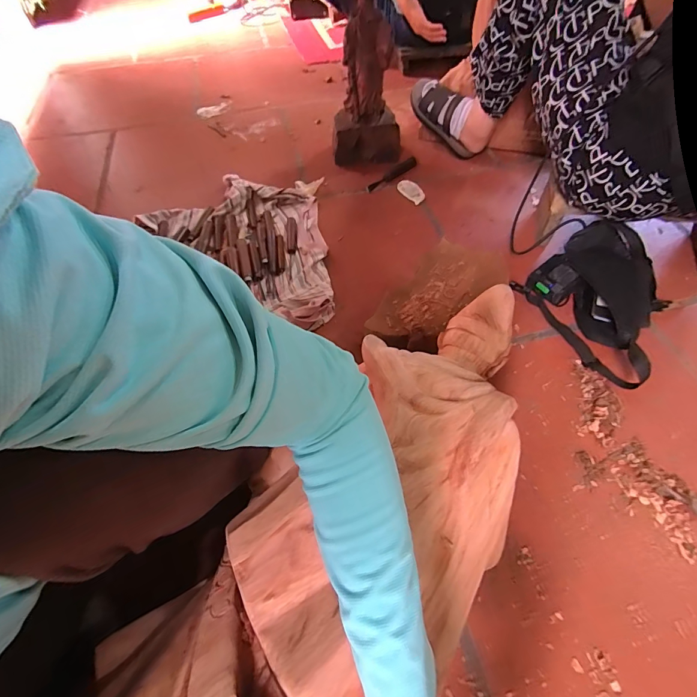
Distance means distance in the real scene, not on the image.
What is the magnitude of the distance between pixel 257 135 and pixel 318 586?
1.219 meters

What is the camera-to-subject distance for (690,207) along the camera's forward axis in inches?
25.00

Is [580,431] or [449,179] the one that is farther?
[449,179]

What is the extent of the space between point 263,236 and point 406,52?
108.0 cm

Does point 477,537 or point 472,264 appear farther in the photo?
point 472,264

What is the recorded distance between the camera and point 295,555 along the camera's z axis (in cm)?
29.9

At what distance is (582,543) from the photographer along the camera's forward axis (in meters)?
0.491

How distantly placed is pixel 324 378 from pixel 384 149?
0.962 meters

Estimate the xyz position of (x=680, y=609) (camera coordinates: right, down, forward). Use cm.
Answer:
(40.3, 31.7, 45.2)

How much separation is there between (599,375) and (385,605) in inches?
23.33

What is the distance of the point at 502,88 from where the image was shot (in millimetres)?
846

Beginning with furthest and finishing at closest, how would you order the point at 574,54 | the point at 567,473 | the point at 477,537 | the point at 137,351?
the point at 574,54 > the point at 567,473 > the point at 477,537 > the point at 137,351

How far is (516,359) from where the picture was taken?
0.654m

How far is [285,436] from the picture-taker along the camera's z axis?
21.4cm

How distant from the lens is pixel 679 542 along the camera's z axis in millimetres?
492

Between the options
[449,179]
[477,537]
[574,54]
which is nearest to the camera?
[477,537]

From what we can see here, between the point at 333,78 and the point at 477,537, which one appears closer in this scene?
the point at 477,537

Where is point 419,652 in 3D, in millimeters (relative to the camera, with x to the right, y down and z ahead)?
(38, 162, 198)

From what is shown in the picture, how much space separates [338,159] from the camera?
1.026 m

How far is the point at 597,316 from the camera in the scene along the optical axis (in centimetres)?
64.9

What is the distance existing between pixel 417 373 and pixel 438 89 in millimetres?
969

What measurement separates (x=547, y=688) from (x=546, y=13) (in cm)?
100.3

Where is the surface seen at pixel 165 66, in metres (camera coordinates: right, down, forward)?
(-0.770, -1.185, 1.563)
